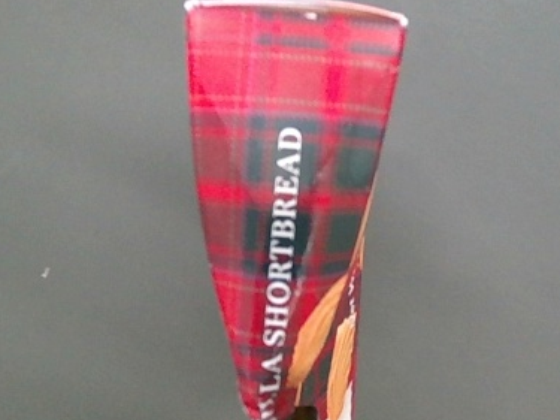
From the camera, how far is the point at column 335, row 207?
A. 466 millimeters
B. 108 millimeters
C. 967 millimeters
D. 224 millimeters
B.
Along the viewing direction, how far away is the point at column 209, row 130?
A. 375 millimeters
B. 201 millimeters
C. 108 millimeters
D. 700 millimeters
C.
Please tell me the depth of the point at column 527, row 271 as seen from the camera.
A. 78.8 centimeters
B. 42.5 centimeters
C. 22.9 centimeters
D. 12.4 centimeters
B.
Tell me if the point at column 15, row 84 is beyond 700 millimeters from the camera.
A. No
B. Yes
A.
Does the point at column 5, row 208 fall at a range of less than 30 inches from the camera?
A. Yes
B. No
A.
